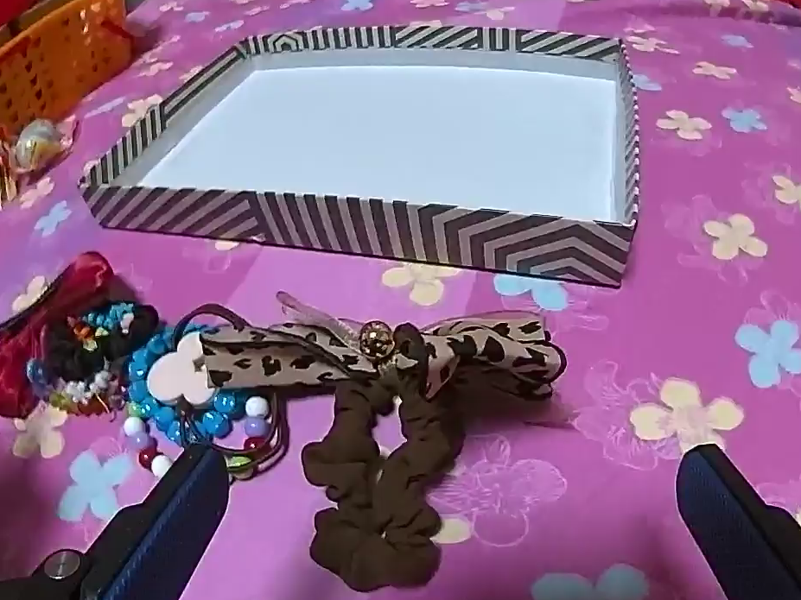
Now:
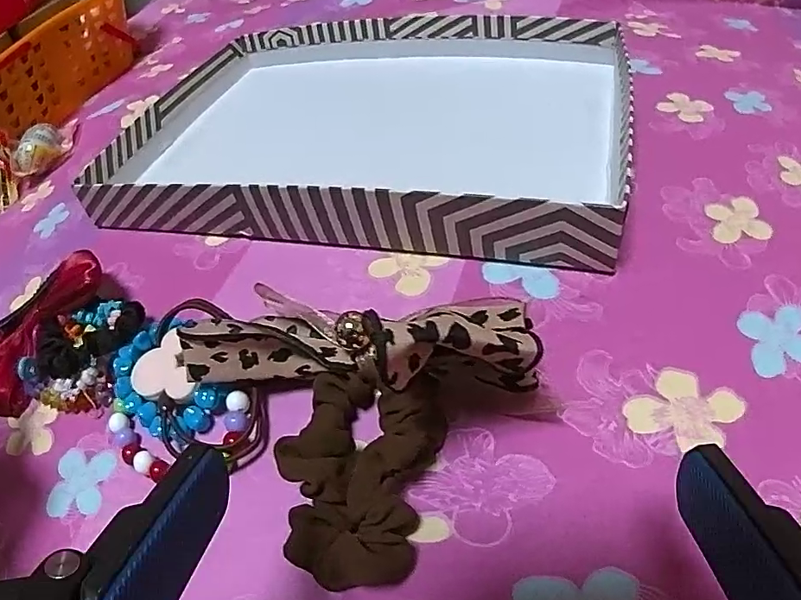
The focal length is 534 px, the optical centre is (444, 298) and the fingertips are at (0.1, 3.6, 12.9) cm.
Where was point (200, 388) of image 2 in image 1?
[221, 394]
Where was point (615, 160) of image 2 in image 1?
[620, 177]
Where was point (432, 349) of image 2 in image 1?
[459, 360]
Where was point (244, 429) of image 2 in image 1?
[265, 434]
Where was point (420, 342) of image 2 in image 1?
[457, 355]
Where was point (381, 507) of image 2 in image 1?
[408, 510]
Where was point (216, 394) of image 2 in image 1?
[236, 400]
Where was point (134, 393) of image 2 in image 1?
[150, 397]
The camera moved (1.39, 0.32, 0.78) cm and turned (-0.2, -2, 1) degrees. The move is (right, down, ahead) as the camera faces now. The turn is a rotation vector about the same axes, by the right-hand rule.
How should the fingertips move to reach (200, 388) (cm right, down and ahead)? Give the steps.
In image 1: (221, 394)
Lens distortion: too large to triangulate
Depth by eye ≈ 19.2 cm
Right of the camera ≈ -9.6 cm
Down from the camera ≈ 3.6 cm
Offset = (right, down, depth) - fingertips = (-9.6, 3.6, 19.2) - (0.1, 3.6, 12.9) = (-9.7, 0.0, 6.3) cm
Between the fingers? no
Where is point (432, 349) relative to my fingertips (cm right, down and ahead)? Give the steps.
In image 1: (459, 360)
Lens distortion: small
With the camera's turn undone = (459, 360) rotated by (0.2, 2, -1) degrees = (479, 358)
Parallax in x = 479 - 432 = 47 px
Pixels from centre = 479 - 444 = 35 px
Depth = (focal length * move right - pixels from centre * move ahead) / parallax = (534 * 1.39 - 35 * 0.78) / 47 = (742.26 - 27.3) / 47 = 714.96 / 47 = 15.2 cm
Right of the camera = (x - centre x) * depth / focal length = (432 - 444) * 15.2 / 534 = -0.3 cm
Down from the camera = (y - centre y) * depth / focal length = (349 - 298) * 15.2 / 534 = 1.5 cm
Offset = (right, down, depth) - fingertips = (-0.3, 1.5, 15.2) - (0.1, 3.6, 12.9) = (-0.4, -2.1, 2.3) cm
Between the fingers? no
